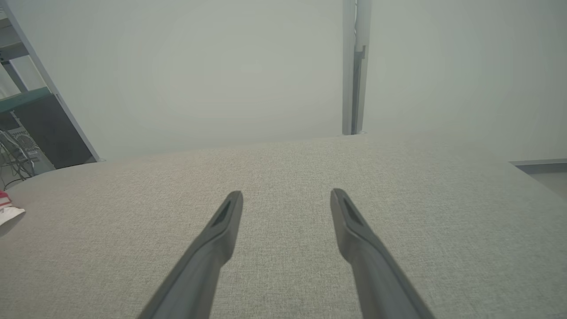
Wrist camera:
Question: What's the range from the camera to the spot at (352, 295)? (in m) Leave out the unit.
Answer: 0.188

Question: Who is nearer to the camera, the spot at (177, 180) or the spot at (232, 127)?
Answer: spot at (177, 180)

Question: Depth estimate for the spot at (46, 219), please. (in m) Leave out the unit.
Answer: 0.325

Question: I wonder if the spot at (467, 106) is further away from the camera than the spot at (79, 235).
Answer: Yes

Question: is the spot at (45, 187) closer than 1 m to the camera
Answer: Yes

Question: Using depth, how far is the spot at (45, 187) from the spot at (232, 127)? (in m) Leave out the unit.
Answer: 0.469

